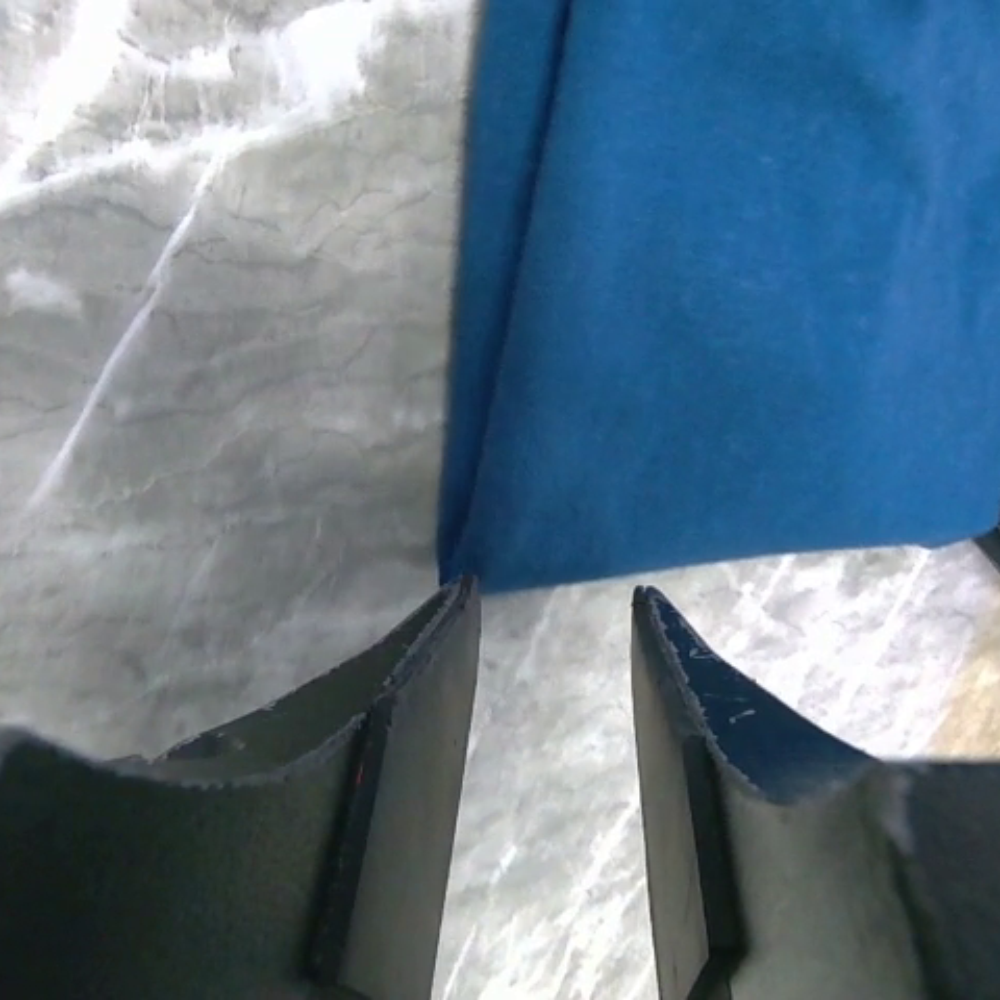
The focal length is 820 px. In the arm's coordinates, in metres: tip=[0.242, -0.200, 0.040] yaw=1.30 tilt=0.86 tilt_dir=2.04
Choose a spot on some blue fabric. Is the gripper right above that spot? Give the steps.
Blue fabric: pixel (771, 230)
Going straight down, the gripper lands at: (485, 563)
Offset right in the picture ≈ 0.065 m
Offset up in the picture ≈ 0.064 m
Picture right, in the arm's axes = (cos(yaw), sin(yaw)) = (cos(1.30), sin(1.30)) = (0.267, 0.964)
Picture up, in the arm's axes = (-sin(yaw), cos(yaw)) = (-0.964, 0.267)
Move = offset right × picture right + offset up × picture up = 0.065 × (0.267, 0.964) + 0.064 × (-0.964, 0.267) = (-0.044, 0.080) m
Target = tip + move = (0.242, -0.200) + (-0.044, 0.080) = (0.198, -0.120) m
Distance to move = √((-0.044)² + 0.080²) = 0.091 m
Lined up (within 0.02 m)? 0.091 ≥ 0.02, so no
